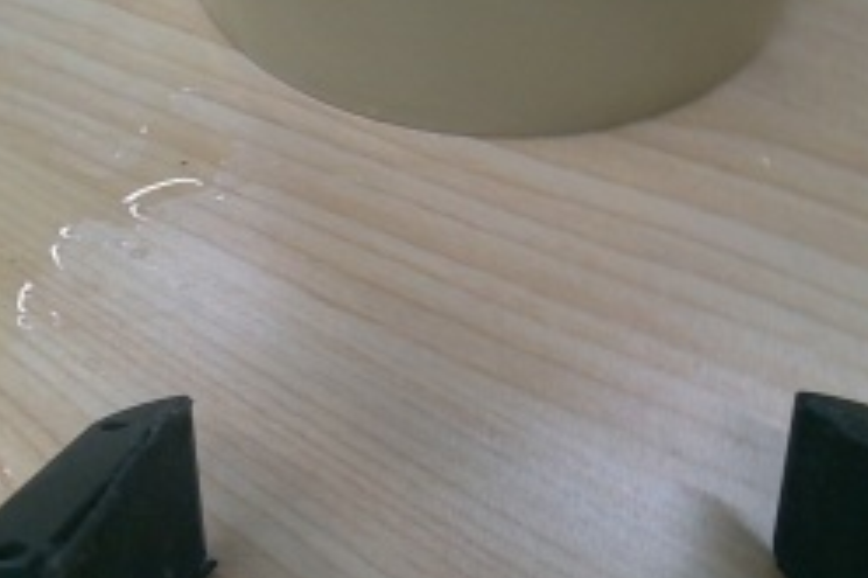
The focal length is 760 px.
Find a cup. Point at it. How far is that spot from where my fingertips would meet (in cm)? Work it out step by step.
Where the fingertips would meet: pixel (485, 426), depth ≈ 11.2 cm
Cup: pixel (467, 47), depth ≈ 12.6 cm
Ahead = object depth - fingertip depth = 12.6 - 11.2 = 1.4 cm
Right of the fingertips ≈ -0.2 cm
Down from the fingertips ≈ -6.2 cm
Total distance = sqrt(ahead^2 + right^2 + down^2) = sqrt(1.4^2 + (-0.2)^2 + (-6.2)^2) = 6.4 cm
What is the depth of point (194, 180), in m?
0.14
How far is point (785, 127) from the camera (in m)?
0.15
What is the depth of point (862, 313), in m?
0.12
